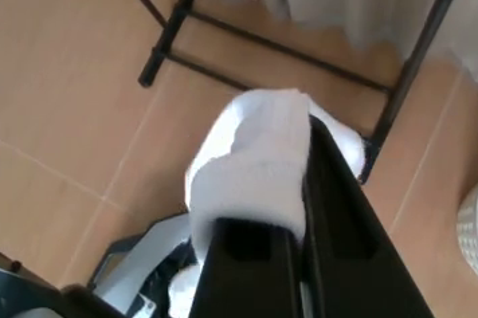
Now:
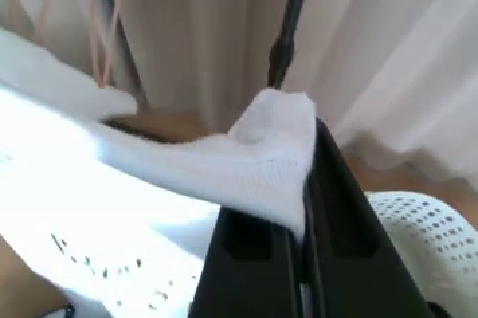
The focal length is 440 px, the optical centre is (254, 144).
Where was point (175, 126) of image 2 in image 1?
[318, 42]
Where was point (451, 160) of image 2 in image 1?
out of view
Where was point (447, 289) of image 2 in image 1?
out of view
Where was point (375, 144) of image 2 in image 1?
out of view
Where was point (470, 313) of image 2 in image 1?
out of view
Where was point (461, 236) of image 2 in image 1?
out of view
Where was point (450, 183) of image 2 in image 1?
out of view
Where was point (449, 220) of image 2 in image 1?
out of view
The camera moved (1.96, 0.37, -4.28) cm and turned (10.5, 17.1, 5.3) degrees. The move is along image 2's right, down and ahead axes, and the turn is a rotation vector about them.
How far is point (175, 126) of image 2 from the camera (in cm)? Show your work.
Same point in image 1: (318, 42)
Lens distortion: small
With the camera's turn undone = (318, 42) rotated by (-10.5, -17.1, -5.3) degrees = (180, 125)
Shift in x = 180 - 175 = 5 px, too small to triangulate
Depth by eye ≈ 144.3 cm
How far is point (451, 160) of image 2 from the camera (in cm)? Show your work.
Same point in image 1: out of view, so can't triangulate
Depth by eye ≈ 126.9 cm
